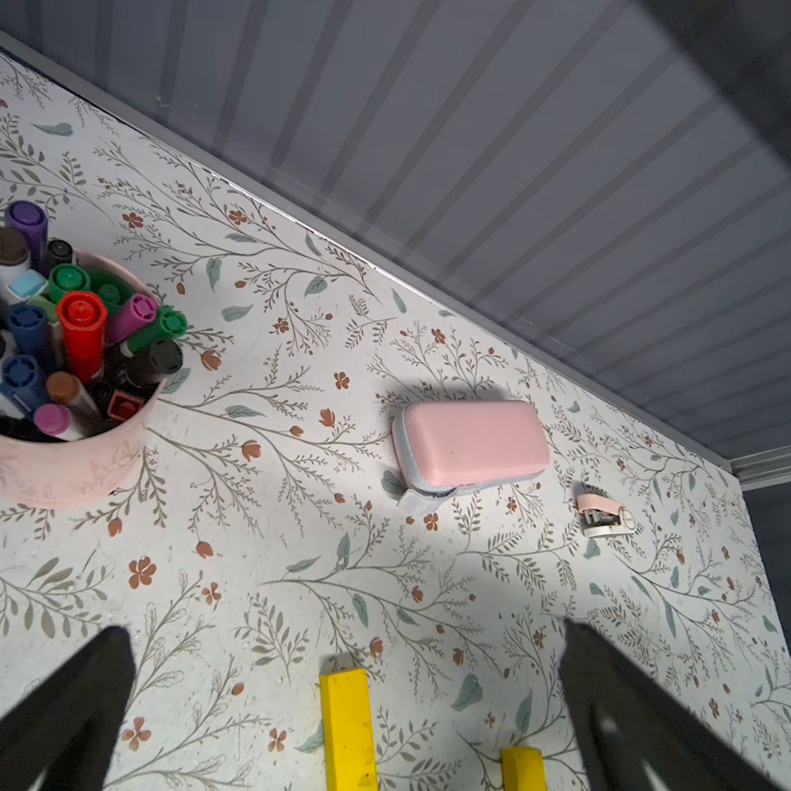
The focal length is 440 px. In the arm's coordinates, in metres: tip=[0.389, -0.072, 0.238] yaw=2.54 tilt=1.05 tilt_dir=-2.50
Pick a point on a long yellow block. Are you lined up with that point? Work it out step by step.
Long yellow block: pixel (346, 696)
Going straight down, the gripper lands at: (166, 652)
Gap right in the picture ≈ 0.112 m
Gap up in the picture ≈ -0.024 m
Picture right, in the arm's axes = (cos(yaw), sin(yaw)) = (cos(2.54), sin(2.54)) = (-0.824, 0.566)
Picture up, in the arm's axes = (-sin(yaw), cos(yaw)) = (-0.566, -0.824)
Move = gap right × picture right + gap up × picture up = 0.112 × (-0.824, 0.566) + (-0.024) × (-0.566, -0.824) = (-0.079, 0.083) m
Goal = tip + move = (0.389, -0.072) + (-0.079, 0.083) = (0.310, 0.011) m
Length of the move = √((-0.079)² + 0.083²) = 0.115 m
Lined up (within 0.02 m)? 0.115 ≥ 0.02, so no
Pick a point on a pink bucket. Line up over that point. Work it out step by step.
Pink bucket: pixel (43, 473)
Going straight down, the gripper lands at: (166, 652)
Gap right in the picture ≈ -0.078 m
Gap up in the picture ≈ 0.066 m
Picture right, in the arm's axes = (cos(yaw), sin(yaw)) = (cos(2.54), sin(2.54)) = (-0.824, 0.566)
Picture up, in the arm's axes = (-sin(yaw), cos(yaw)) = (-0.566, -0.824)
Move = gap right × picture right + gap up × picture up = -0.078 × (-0.824, 0.566) + 0.066 × (-0.566, -0.824) = (0.027, -0.099) m
Goal = tip + move = (0.389, -0.072) + (0.027, -0.099) = (0.416, -0.171) m
Length of the move = √(0.027² + (-0.099)²) = 0.103 m
Lined up to begin with (within 0.02 m)? 0.103 ≥ 0.02, so no
